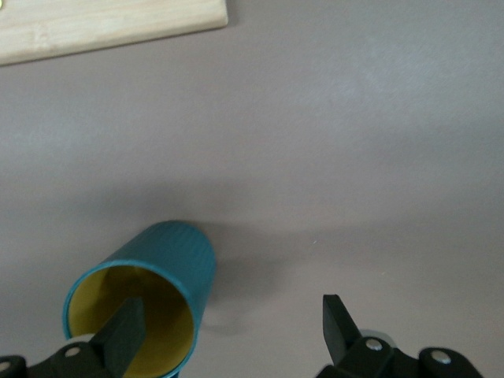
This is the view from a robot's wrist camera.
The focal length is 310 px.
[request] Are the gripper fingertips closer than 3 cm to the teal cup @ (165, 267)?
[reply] no
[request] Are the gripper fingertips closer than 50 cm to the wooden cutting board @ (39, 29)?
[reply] yes
